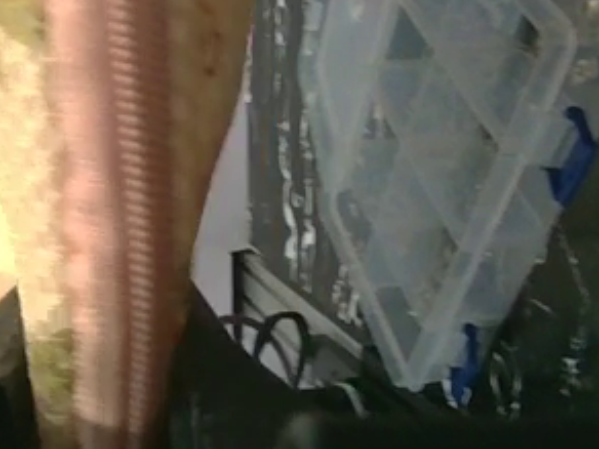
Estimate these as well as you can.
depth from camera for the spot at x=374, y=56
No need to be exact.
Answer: It's about 47 centimetres away.
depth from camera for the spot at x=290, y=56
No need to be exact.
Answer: It's about 67 centimetres away.
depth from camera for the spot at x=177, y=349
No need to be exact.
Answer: It's about 11 centimetres away.
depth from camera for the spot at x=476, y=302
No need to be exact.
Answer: It's about 40 centimetres away.
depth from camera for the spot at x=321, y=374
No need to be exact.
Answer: It's about 64 centimetres away.
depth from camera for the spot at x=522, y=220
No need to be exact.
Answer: It's about 37 centimetres away.
